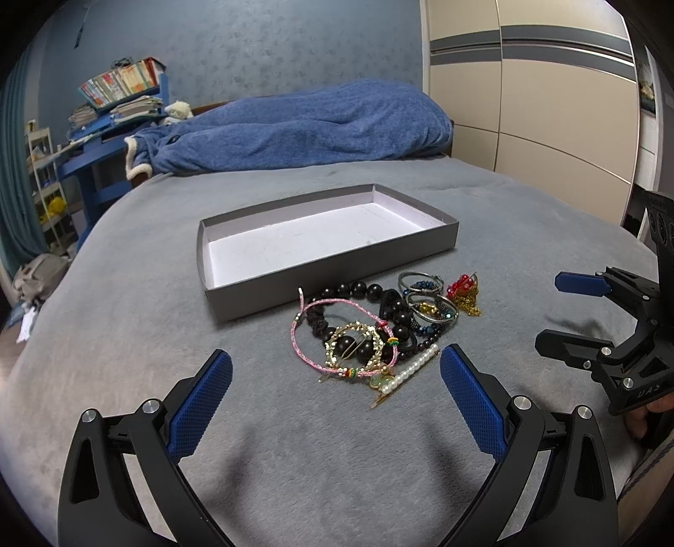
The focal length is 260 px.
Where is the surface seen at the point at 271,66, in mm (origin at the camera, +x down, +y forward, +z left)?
(-1411, 1262, 438)

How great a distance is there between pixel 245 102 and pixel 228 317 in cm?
122.1

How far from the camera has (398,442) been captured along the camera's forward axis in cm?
12.3

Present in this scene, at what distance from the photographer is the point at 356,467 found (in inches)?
4.40

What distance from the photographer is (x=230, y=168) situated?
851 mm

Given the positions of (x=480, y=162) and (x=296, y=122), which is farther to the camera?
(x=480, y=162)

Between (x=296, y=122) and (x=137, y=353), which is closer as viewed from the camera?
(x=137, y=353)

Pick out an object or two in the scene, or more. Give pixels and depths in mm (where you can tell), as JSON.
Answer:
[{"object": "pink cord bracelet", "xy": [295, 337]}, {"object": "black bead bracelet", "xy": [362, 290]}, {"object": "shallow grey box", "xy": [337, 269], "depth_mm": 233}, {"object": "pearl hair clip", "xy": [411, 370], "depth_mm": 161}, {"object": "wardrobe", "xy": [548, 105]}, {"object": "blue blanket", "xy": [295, 126], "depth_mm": 883}]

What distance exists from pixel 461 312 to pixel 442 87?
6.729 feet

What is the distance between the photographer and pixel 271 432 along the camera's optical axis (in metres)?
0.130

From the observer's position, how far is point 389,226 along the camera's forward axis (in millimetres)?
359

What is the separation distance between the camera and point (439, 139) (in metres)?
0.922

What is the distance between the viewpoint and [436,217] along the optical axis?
1.081ft

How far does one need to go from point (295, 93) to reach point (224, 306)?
1.306 meters

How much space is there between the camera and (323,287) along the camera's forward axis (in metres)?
0.236

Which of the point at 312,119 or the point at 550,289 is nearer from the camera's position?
the point at 550,289

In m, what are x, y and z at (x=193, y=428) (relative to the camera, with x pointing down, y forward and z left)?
(0.051, 0.067, 0.049)

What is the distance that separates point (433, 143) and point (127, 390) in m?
1.174
